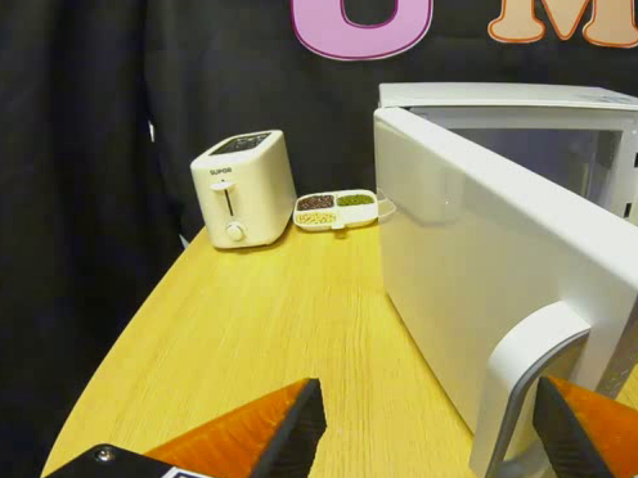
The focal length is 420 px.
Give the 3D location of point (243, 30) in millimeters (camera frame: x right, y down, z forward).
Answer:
(-170, -445, 695)

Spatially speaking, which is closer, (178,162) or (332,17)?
(332,17)

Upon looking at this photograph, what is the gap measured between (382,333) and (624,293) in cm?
33.6

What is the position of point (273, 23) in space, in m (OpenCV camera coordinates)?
(-0.111, -0.454, 0.683)

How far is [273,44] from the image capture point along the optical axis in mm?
703

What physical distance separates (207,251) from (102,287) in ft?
0.973

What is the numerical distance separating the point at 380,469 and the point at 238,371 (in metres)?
0.180

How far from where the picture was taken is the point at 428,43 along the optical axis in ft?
2.144

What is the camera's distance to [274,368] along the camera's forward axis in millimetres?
393

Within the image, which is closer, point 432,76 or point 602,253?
point 602,253

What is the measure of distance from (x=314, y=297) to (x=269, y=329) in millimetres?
79

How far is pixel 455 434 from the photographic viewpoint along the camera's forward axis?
285 millimetres

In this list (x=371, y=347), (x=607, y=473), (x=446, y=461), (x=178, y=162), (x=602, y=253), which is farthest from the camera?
(x=178, y=162)

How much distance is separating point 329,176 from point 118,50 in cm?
53.3

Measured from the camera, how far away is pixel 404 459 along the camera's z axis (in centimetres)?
27.3

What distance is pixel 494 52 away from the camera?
63.7cm

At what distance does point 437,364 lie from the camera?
1.062 ft

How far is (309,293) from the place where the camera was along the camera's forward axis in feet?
1.686

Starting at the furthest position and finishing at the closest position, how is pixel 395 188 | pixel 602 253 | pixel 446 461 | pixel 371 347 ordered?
pixel 371 347
pixel 395 188
pixel 446 461
pixel 602 253

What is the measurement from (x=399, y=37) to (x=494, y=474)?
747mm

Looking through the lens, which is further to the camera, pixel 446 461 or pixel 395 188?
pixel 395 188

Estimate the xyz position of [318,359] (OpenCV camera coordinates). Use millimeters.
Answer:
(-5, 137, 400)

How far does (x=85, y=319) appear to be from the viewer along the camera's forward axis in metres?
0.684
